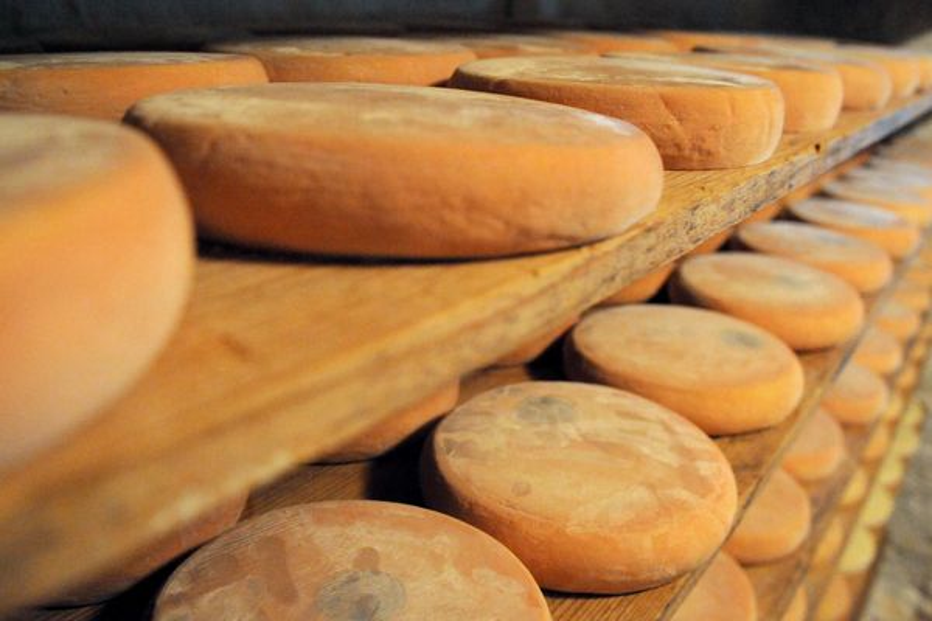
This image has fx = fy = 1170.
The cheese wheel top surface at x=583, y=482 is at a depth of 40 inches.
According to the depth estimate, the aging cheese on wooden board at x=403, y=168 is 27 inches from the camera.
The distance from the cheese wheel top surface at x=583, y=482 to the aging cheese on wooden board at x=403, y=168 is 17 inches.
